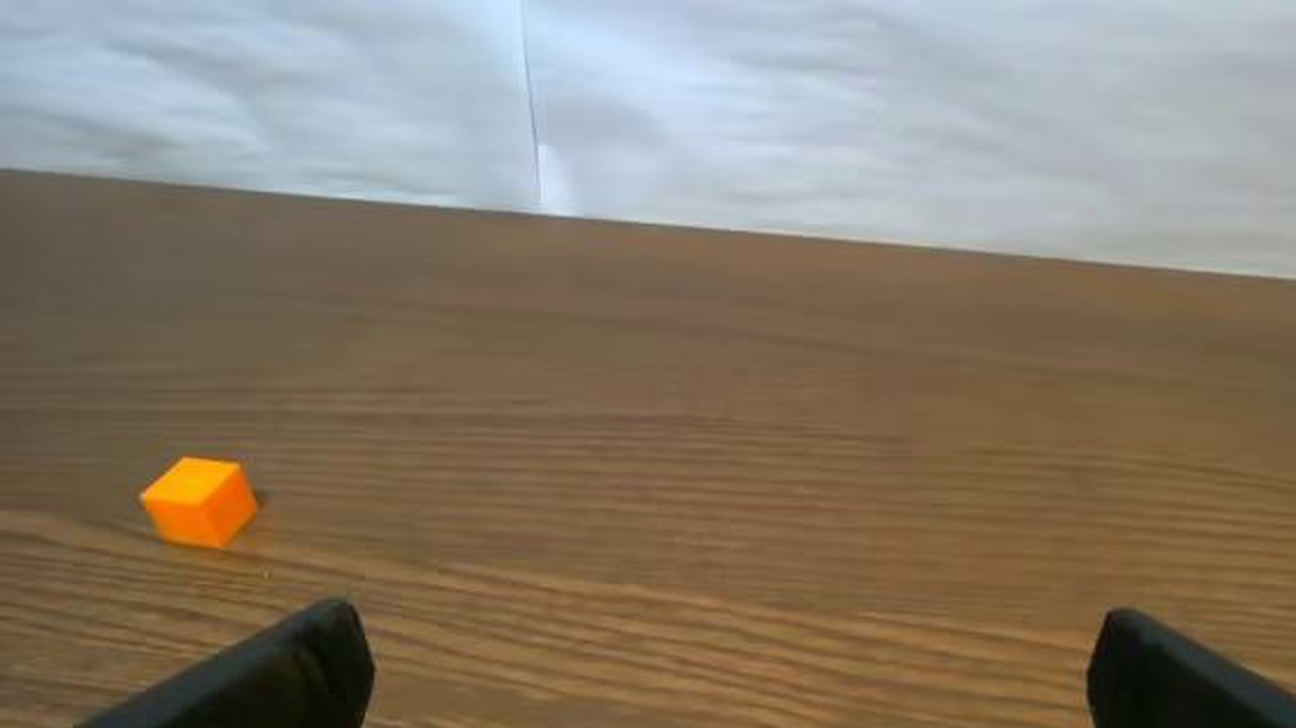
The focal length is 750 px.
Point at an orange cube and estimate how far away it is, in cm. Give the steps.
Position in the image: (199, 500)
Opposite edges: (163, 537), (242, 468)
Apparent size = √((242 - 163)² + (537 - 468)²) = 105 px
Physical size ≈ 4.3 cm
Depth = focal length · physical size / apparent size = 750 · 4.3 / 105 = 30.7 cm
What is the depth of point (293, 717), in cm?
8.3
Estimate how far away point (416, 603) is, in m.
0.295
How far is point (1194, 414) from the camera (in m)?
0.423
